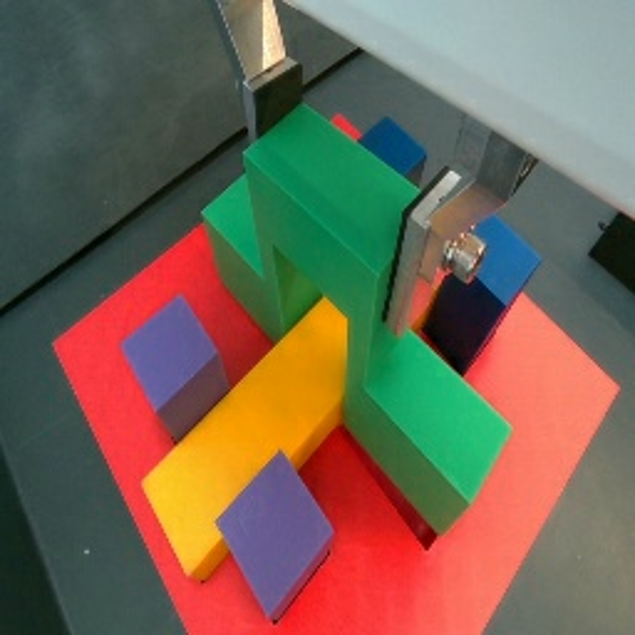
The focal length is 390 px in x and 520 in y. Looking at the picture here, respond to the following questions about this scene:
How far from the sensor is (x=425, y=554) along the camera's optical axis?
18.2 cm

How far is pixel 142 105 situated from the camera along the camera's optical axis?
12.46 inches

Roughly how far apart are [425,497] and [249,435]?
8.0 centimetres

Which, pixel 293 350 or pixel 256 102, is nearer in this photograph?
pixel 256 102

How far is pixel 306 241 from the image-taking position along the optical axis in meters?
0.138

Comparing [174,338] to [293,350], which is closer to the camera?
[174,338]

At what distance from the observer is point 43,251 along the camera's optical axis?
294 mm

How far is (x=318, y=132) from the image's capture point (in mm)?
145

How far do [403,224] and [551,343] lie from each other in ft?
0.546

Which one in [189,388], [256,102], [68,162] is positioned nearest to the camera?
[256,102]

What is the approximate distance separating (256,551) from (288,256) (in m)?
0.082

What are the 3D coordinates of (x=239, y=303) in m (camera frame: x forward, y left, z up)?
(0.233, 0.042, 0.007)

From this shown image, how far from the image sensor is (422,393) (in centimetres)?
16.2

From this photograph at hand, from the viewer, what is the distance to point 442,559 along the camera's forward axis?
181 millimetres

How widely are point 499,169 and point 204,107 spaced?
309 mm

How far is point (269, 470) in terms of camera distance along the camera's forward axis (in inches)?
5.51

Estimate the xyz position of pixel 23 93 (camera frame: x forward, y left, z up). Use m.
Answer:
(0.277, 0.206, 0.123)

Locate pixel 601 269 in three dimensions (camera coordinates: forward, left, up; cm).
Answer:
(31.5, -23.9, 3.1)

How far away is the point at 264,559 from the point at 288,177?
3.84 inches

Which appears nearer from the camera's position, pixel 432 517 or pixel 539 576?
pixel 432 517

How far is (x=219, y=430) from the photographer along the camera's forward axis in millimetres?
174

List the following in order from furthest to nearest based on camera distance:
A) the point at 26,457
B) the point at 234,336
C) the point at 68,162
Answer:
the point at 68,162 → the point at 26,457 → the point at 234,336

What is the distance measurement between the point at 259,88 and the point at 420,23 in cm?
8.3
